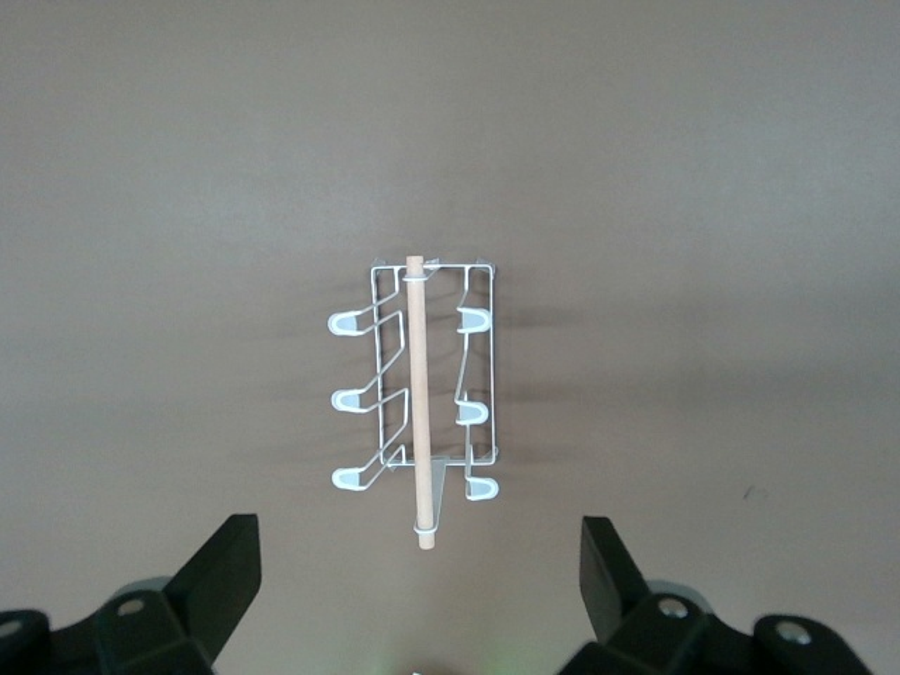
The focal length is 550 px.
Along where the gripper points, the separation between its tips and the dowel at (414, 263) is 27 cm.
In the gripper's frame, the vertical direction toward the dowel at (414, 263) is up.
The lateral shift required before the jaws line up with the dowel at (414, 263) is 2 cm to the left.
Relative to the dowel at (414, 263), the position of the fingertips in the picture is lower.
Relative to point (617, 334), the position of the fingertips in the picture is lower.
